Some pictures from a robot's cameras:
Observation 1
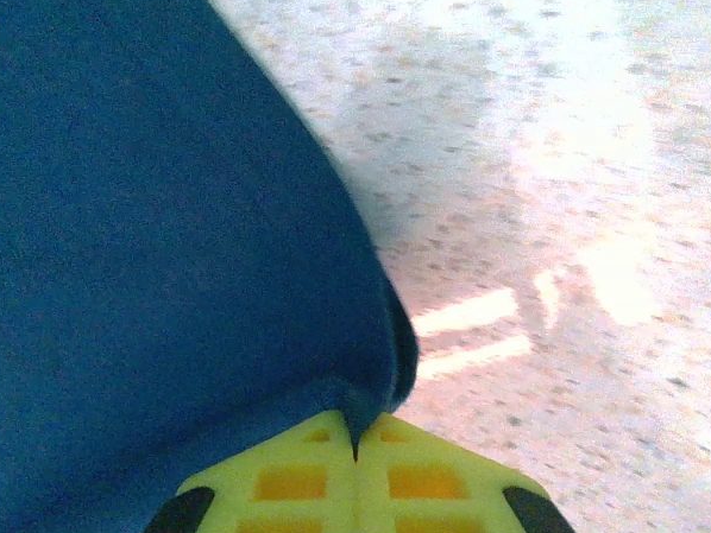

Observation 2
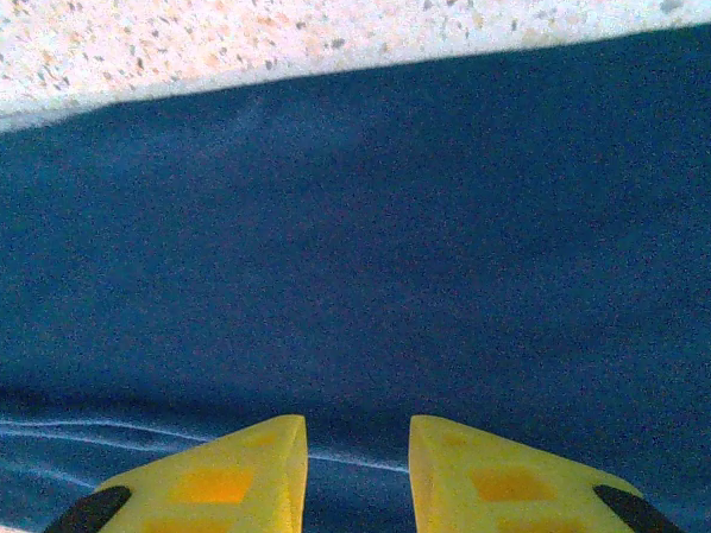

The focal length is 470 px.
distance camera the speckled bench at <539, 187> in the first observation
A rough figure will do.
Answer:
128 mm
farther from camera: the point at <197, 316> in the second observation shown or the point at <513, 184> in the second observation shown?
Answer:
the point at <197, 316> in the second observation shown
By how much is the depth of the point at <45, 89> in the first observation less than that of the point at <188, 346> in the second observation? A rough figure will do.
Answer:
33 mm
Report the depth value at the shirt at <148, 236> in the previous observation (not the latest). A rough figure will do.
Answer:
146 mm
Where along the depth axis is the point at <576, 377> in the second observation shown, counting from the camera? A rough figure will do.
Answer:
132 mm
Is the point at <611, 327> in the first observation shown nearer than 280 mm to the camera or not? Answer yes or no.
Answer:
yes
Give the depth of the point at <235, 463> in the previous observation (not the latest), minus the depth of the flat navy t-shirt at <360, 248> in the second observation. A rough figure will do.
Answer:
-69 mm
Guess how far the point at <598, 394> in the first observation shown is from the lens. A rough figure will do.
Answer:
148 mm
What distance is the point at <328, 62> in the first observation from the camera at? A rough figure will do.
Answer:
123 mm
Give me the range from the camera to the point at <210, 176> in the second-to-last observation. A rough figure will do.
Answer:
138 mm
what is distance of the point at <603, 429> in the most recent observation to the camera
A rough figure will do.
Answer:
134 mm
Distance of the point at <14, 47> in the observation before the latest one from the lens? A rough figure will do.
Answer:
129 mm
